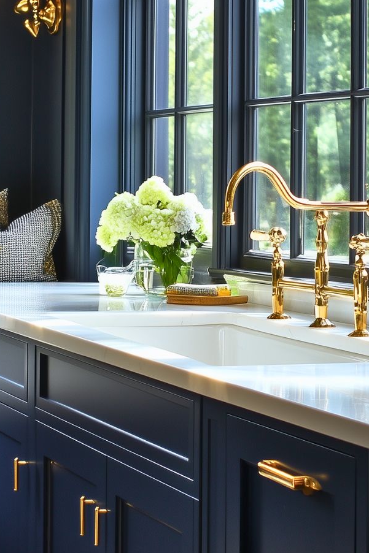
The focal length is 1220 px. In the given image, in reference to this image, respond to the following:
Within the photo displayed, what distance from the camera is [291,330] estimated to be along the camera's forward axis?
102 inches

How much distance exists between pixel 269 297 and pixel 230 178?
406 mm

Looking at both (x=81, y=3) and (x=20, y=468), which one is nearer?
(x=20, y=468)

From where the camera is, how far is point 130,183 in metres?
3.95

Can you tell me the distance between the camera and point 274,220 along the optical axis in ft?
10.6

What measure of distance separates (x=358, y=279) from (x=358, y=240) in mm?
76

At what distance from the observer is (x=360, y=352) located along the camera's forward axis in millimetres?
2376

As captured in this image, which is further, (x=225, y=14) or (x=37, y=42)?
(x=37, y=42)

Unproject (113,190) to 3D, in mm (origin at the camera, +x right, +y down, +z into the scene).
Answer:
(-232, -282, 4007)

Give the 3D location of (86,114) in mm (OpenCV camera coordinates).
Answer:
(-317, -528, 3958)

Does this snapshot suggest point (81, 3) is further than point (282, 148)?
Yes

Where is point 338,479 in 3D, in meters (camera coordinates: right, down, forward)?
(0.20, 0.26, 1.59)

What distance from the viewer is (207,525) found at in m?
1.96

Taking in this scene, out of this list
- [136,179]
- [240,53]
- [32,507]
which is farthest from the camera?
[136,179]

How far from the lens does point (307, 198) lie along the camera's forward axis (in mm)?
3040

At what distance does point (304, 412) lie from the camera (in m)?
1.61

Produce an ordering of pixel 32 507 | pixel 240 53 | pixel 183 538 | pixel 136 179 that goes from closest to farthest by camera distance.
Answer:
pixel 183 538 < pixel 32 507 < pixel 240 53 < pixel 136 179

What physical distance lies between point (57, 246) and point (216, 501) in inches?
92.0

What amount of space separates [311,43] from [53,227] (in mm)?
1349

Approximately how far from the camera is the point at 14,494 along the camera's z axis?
2938 mm

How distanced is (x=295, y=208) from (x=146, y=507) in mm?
847

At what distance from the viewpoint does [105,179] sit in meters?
4.00

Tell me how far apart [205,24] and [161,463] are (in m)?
1.77
